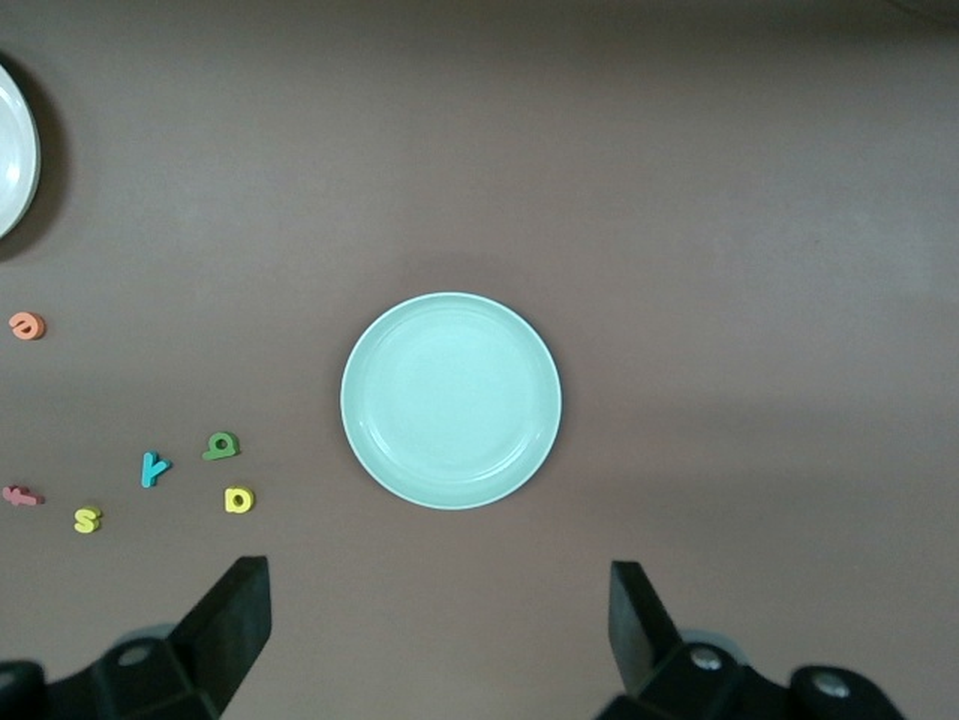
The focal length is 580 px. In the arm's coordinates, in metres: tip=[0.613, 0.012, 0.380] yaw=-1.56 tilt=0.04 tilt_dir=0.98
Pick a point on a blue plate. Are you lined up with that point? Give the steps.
Blue plate: pixel (451, 401)
Where the gripper would land: (479, 387)
Gap right in the image: about -0.026 m
Gap up in the image: about -0.013 m
Image right, in the arm's axes = (cos(yaw), sin(yaw)) = (cos(-1.56), sin(-1.56)) = (0.011, -1.000)
Image up, in the arm's axes = (-sin(yaw), cos(yaw)) = (1.000, 0.011)
Move = gap right * image right + gap up * image up = -0.026 * (0.011, -1.000) + (-0.013) * (1.000, 0.011) = (-0.013, 0.026) m
New position = tip + move = (0.613, 0.012) + (-0.013, 0.026) = (0.600, 0.038) m
Distance to move = sqrt((-0.013)^2 + 0.026^2) = 0.029 m
Lined up (within 0.02 m)? 0.029 >= 0.02, so no
